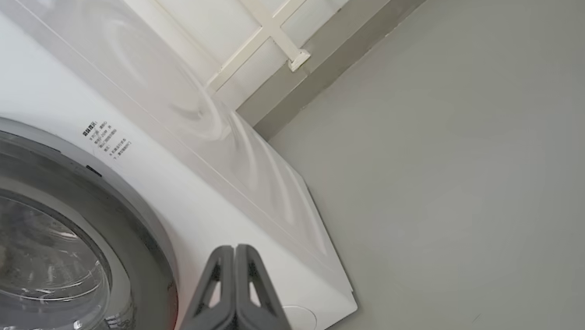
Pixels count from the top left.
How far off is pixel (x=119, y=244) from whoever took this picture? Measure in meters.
0.412 m

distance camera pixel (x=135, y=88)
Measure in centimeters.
48.8 cm

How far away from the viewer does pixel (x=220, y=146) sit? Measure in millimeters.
614 mm

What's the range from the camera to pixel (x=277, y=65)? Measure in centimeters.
151.1 cm

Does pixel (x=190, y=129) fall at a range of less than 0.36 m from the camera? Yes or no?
no

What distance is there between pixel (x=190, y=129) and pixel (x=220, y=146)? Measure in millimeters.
69 mm

